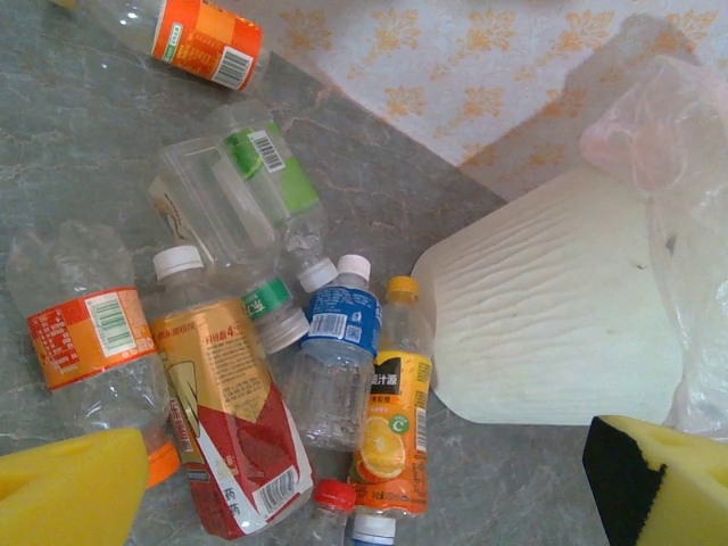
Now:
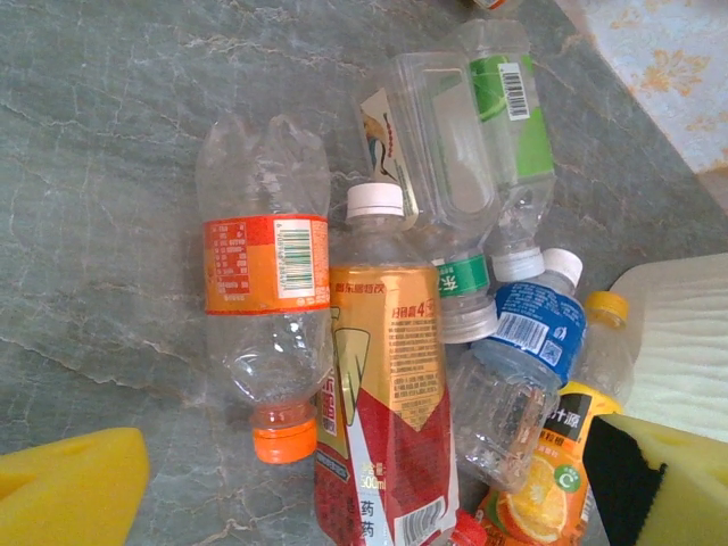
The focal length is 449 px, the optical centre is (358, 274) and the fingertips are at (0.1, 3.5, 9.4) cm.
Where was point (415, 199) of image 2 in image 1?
[209, 252]
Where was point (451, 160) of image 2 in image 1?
[239, 212]
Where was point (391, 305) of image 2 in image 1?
[204, 335]
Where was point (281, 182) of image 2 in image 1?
[83, 270]
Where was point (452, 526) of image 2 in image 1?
[309, 486]
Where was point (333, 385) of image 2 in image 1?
[179, 411]
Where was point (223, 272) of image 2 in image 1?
[53, 352]
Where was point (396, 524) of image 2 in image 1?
[255, 497]
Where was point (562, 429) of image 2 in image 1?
[387, 389]
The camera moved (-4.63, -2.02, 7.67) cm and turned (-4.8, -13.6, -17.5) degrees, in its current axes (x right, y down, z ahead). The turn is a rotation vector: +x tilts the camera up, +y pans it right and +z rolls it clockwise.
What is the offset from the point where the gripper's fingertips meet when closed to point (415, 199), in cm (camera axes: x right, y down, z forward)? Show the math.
Same point in image 1: (209, 252)
Lens distortion: small
Corrected for the turn = (209, 252) rotated by (4.8, 13.6, 17.5) degrees = (337, 190)
Shift in x = 337 - 415 = -78 px
Pixels from centre = 337 - 358 = -21 px
Depth = (focal length × move right - pixels from centre × move ahead) / shift = (449 × (-4.63) - (-21) × 7.67) / (-78) = (-2078.87 - (-161.07)) / (-78) = -1917.8 / (-78) = 24.6 cm
Right of the camera = (x - centre x) × depth / focal length = (415 - 358) × 24.6 / 449 = 3.1 cm
Down from the camera = (y - centre y) × depth / focal length = (199 - 274) × 24.6 / 449 = -4.1 cm
From the fingertips = (right, down, depth) - fingertips = (3.1, -4.1, 24.6) - (0.1, 3.5, 9.4) = (3.0, -7.6, 15.2) cm
Between the fingers? no
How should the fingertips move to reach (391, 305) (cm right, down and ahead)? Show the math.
Same point in image 1: (204, 335)
Lens distortion: small
Corrected for the turn = (204, 335) rotated by (4.8, 13.6, 17.5) degrees = (310, 265)
Shift in x = 310 - 391 = -81 px
Pixels from centre = 310 - 358 = -48 px
Depth = (focal length × move right - pixels from centre × move ahead) / shift = (449 × (-4.63) - (-48) × 7.67) / (-81) = (-2078.87 - (-368.16)) / (-81) = -1710.71 / (-81) = 21.1 cm
Right of the camera = (x - centre x) × depth / focal length = (391 - 358) × 21.1 / 449 = 1.6 cm
Down from the camera = (y - centre y) × depth / focal length = (305 - 274) × 21.1 / 449 = 1.5 cm
From the fingertips = (right, down, depth) - fingertips = (1.6, 1.5, 21.1) - (0.1, 3.5, 9.4) = (1.5, -2.0, 11.7) cm
Between the fingers? no
